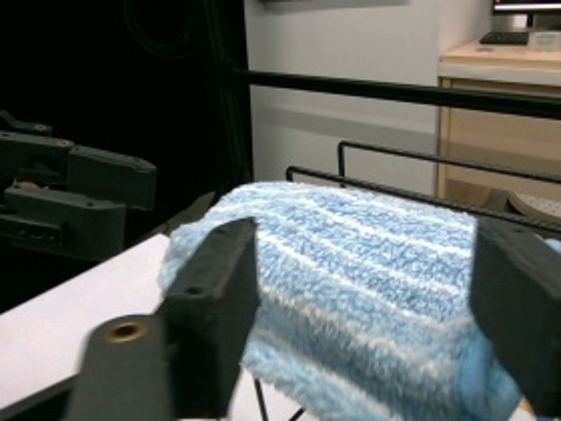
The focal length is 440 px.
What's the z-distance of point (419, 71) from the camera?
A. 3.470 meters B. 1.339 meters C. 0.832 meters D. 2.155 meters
B

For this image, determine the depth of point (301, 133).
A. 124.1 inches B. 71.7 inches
B

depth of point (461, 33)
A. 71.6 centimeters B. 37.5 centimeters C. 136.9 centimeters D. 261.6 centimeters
C

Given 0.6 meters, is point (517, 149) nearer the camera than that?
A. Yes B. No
B

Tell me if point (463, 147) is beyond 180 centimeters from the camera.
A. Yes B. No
B

